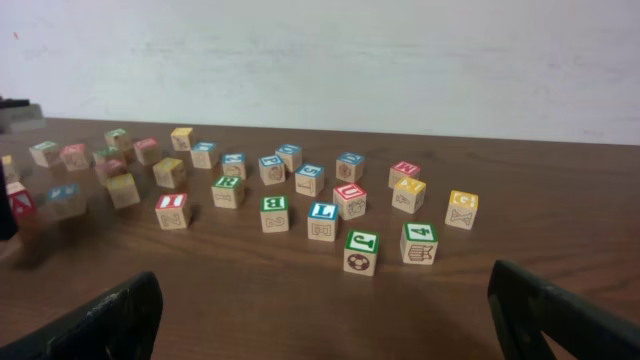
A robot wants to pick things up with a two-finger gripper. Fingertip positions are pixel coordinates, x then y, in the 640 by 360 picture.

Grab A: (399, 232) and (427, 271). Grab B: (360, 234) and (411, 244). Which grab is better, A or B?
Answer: A

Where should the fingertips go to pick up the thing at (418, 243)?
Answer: [[390, 247], [442, 252]]

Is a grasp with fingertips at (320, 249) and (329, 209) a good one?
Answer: Yes

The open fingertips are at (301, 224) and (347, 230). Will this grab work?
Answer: Yes

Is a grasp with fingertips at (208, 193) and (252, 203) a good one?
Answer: Yes

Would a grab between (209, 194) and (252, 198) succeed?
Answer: Yes

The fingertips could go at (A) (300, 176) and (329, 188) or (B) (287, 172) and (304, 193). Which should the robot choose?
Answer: A

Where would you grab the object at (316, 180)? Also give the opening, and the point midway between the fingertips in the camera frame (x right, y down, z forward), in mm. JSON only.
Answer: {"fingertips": [[293, 180], [328, 189]], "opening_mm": 54, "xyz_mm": [-8, 9, 445]}

